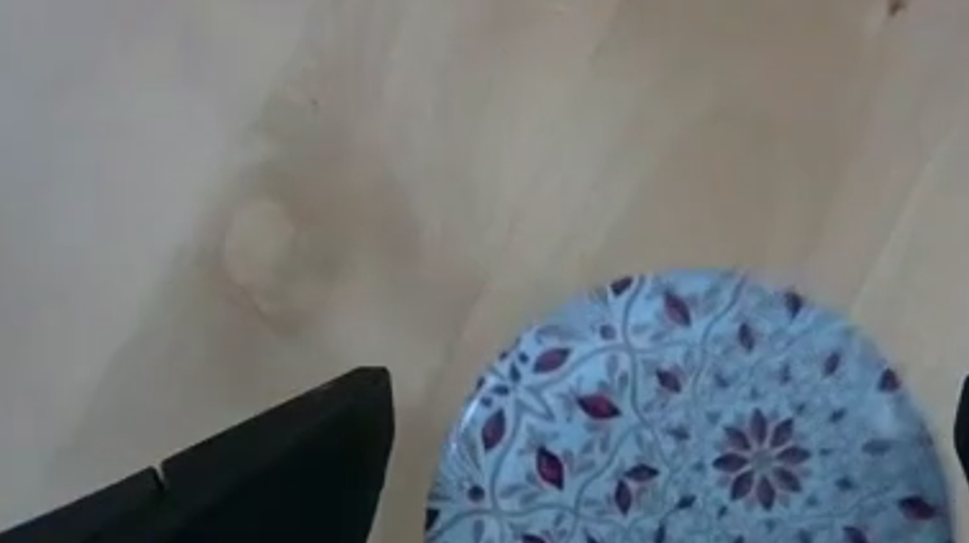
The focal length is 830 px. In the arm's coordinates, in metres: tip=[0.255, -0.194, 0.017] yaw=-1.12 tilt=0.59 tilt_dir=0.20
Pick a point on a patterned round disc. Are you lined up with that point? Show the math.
Patterned round disc: pixel (693, 498)
Where the gripper would land: (671, 406)
Gap right in the image ≈ -0.001 m
Gap up in the image ≈ -0.012 m
Image right, in the arm's axes = (cos(yaw), sin(yaw)) = (cos(-1.12), sin(-1.12)) = (0.436, -0.900)
Image up, in the arm's axes = (-sin(yaw), cos(yaw)) = (0.900, 0.436)
Move = gap right * image right + gap up * image up = -0.001 * (0.436, -0.900) + (-0.012) * (0.900, 0.436) = (-0.011, -0.004) m
Goal = tip + move = (0.255, -0.194) + (-0.011, -0.004) = (0.244, -0.198) m
Length of the move = sqrt((-0.011)^2 + (-0.004)^2) = 0.012 m
Lined up (within 0.02 m)? 0.012 < 0.02, so yes
